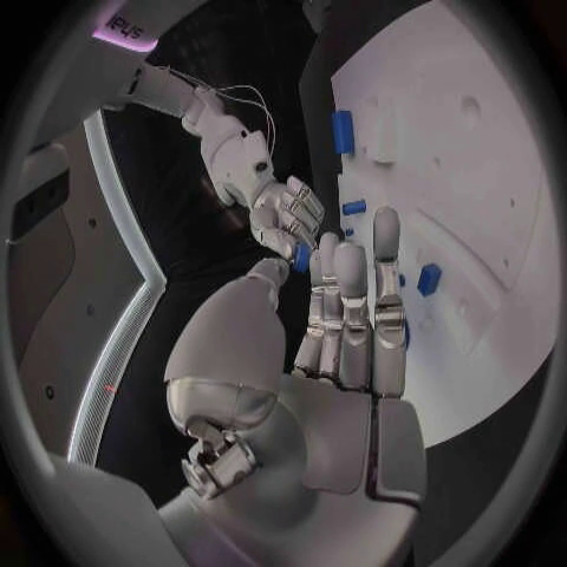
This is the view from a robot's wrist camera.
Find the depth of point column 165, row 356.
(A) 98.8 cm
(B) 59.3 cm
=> A
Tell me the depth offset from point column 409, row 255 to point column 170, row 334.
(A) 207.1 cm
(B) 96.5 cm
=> B
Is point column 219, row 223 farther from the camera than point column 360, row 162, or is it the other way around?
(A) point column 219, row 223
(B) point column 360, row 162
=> A
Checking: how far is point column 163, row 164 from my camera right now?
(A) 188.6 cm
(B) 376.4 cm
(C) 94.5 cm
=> C
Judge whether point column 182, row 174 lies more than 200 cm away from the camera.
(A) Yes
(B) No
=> B
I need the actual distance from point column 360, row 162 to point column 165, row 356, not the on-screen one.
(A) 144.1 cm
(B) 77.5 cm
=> A
